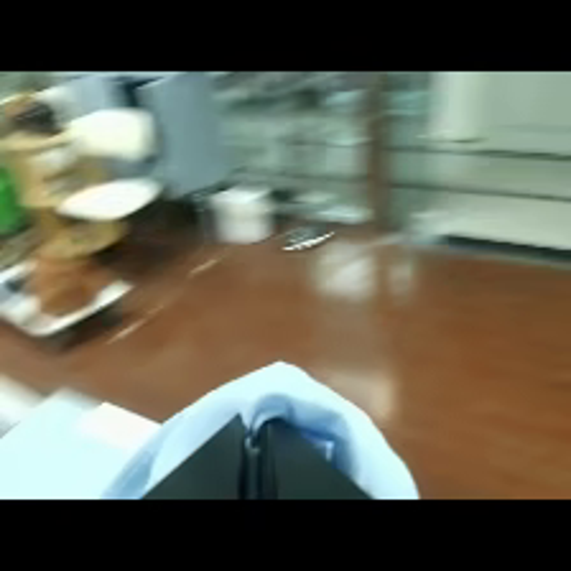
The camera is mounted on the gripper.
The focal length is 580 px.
Question: What's the camera depth reading for the spot at 381,406 (inches)? Digits only.
Answer: 40.0

Question: Using depth, how far is the spot at 381,406 from the spot at 358,401 (inches)? Digits only.
Answer: 1.7

Question: I want to know how far the spot at 358,401 is from the camera. I need it in inches. Digits only.
Answer: 40.9

